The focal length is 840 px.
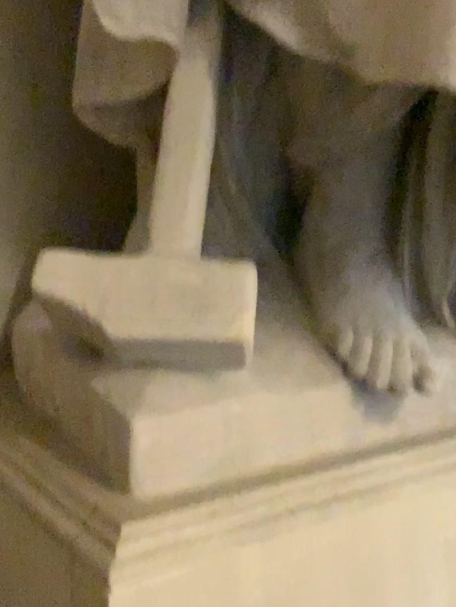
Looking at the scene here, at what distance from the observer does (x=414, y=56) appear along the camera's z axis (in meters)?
1.10

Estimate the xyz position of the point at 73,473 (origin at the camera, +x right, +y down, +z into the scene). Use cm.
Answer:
(-25, 28, 139)

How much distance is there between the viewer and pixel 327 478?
53.8 inches

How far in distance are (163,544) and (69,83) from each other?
1.33 m

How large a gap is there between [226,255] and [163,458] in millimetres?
490

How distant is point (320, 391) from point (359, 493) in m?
0.18

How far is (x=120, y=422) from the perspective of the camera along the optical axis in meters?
1.27

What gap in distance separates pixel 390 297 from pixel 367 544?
427mm

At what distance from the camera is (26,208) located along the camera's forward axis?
82.2 inches

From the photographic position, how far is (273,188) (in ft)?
5.58

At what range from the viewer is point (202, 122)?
1.43 m

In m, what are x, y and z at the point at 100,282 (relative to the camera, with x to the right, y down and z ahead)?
(-0.19, -0.03, 1.28)

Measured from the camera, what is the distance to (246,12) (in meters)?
1.42

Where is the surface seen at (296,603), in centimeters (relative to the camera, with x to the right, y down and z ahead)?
(11, 47, 132)

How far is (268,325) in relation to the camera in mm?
1519

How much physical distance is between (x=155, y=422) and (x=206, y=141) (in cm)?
49

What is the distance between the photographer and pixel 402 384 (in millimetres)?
1417
